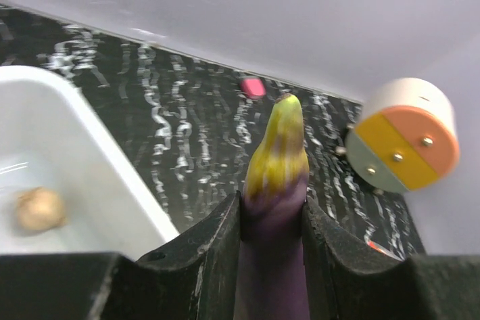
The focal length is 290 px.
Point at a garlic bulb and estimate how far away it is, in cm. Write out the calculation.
Position in the image: (40, 210)
Opposite edges: (35, 188), (45, 230)
Size in the image = √((45 − 35)² + (230 − 188)²) = 43 px
Real size ≈ 5.1 cm
Depth = focal length × real size / size in the image = 290 × 5.1 / 43 = 34.4 cm
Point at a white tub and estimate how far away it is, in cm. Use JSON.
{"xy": [58, 152], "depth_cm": 34.2}
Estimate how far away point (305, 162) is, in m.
0.131
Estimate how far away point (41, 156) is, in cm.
36.4
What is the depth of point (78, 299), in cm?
3.3
